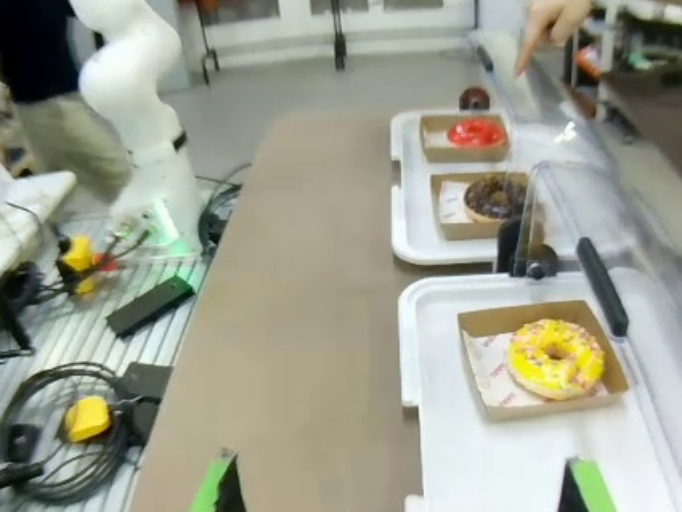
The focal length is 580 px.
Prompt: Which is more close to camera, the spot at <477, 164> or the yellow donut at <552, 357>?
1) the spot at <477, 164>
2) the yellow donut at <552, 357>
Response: 2

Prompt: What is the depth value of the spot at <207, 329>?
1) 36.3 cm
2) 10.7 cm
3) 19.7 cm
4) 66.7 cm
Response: 4

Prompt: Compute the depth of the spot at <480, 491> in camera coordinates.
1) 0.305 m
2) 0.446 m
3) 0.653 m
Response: 2

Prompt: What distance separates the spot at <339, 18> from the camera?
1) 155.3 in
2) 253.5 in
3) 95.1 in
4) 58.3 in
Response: 1

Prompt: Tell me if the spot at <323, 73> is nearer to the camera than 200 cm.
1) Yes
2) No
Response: 2

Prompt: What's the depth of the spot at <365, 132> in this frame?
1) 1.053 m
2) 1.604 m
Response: 1

